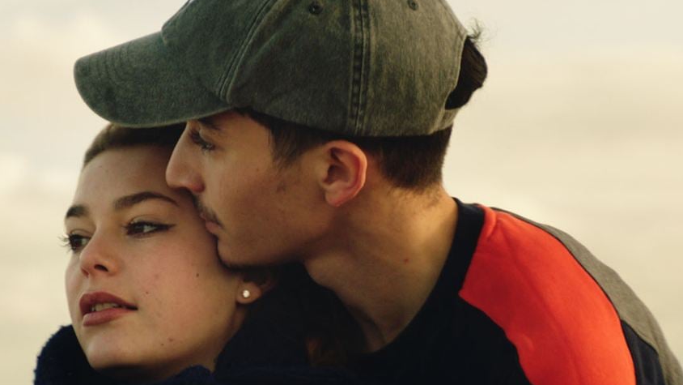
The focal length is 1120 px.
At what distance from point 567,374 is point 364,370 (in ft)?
1.91

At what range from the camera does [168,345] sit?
9.41 ft

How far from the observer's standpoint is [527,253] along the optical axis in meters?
2.73

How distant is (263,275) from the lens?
119 inches

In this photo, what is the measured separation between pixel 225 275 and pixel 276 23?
27.4 inches

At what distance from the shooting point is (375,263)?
2832 millimetres

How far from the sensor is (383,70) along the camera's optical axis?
268 centimetres

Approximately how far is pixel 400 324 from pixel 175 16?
1001mm

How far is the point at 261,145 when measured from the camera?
9.15 feet

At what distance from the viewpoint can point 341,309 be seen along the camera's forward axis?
304cm

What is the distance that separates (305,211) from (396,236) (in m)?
0.24

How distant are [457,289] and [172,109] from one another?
0.84m

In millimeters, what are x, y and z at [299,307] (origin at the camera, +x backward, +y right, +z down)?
(-3035, -113, 311)

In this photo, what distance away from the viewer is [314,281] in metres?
3.02

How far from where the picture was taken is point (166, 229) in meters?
2.91

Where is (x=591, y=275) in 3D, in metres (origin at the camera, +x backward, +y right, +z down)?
(-2.77, 0.61, 0.20)

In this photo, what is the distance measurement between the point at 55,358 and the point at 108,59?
32.8 inches

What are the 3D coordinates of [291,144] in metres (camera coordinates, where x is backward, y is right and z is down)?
(-2.78, -0.12, -0.12)
